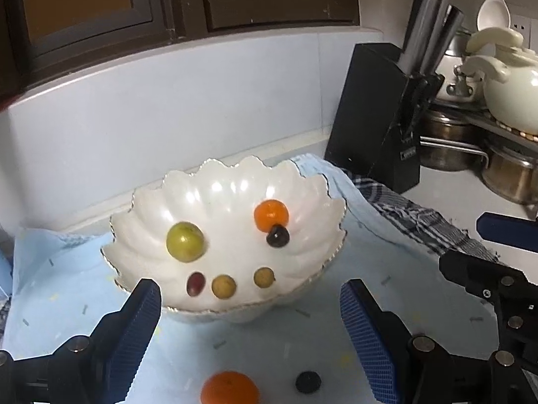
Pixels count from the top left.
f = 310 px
So the gripper opens to 9 centimeters. Is the larger green fruit at (183,239) too wide for it?
Options: No | Yes

No

Which side of the image should the larger green fruit at (183,239) move toward to become horizontally centred?
Options: left | right

right

If the larger green fruit at (183,239) marks the destination, how far should the scalloped white bowl at (219,196) travel left/right, up/down and forward/back as the camera sees it?
Options: left: 3.2 centimeters, then up: 5.2 centimeters, then back: 10.3 centimeters | left: 3.2 centimeters, then down: 5.2 centimeters, then back: 10.3 centimeters | right: 3.2 centimeters, then down: 5.2 centimeters, then back: 10.3 centimeters | right: 3.2 centimeters, then up: 5.2 centimeters, then back: 10.3 centimeters

left: 3.2 centimeters, then down: 5.2 centimeters, then back: 10.3 centimeters

